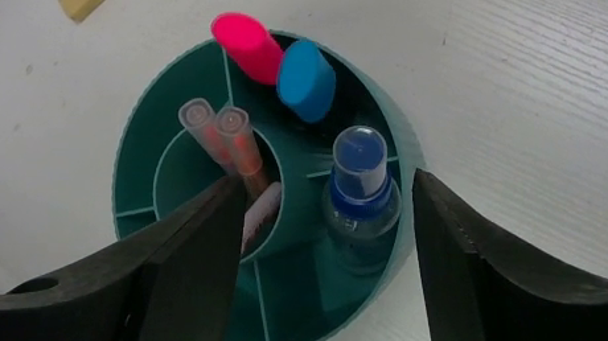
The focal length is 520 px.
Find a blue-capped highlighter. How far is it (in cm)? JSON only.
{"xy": [307, 75], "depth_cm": 20.8}
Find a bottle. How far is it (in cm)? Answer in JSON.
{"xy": [362, 201], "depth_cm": 18.5}
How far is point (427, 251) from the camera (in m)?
0.122
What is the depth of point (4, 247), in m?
0.400
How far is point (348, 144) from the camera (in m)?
0.166
